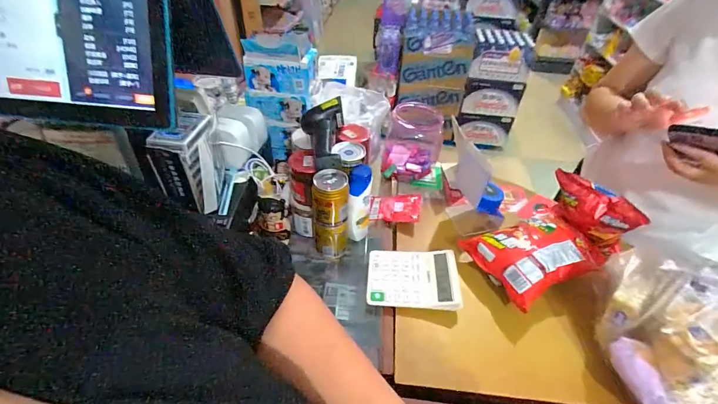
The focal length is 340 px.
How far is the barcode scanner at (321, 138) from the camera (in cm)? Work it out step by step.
Endpoints: (322, 102), (322, 170)
True size: about 12.4 cm
Apparent size = 170 - 102 = 68 px
Depth = focal length * true size / apparent size = 340 * 12.4 / 68 = 62.0 cm
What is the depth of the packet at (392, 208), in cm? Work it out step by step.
Endpoints: (369, 208), (421, 208)
True size: about 11.5 cm
Apparent size = 421 - 369 = 52 px
Depth = focal length * true size / apparent size = 340 * 11.5 / 52 = 75.2 cm
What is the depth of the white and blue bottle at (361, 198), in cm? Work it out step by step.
Endpoints: (361, 164), (357, 242)
True size: about 15.0 cm
Apparent size = sqrt((361 - 357)^2 + (242 - 164)^2) = 78 px
Depth = focal length * true size / apparent size = 340 * 15.0 / 78 = 65.4 cm
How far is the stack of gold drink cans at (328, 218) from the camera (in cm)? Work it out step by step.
Endpoints: (330, 168), (330, 257)
True size: about 16.3 cm
Apparent size = 257 - 168 = 89 px
Depth = focal length * true size / apparent size = 340 * 16.3 / 89 = 62.3 cm
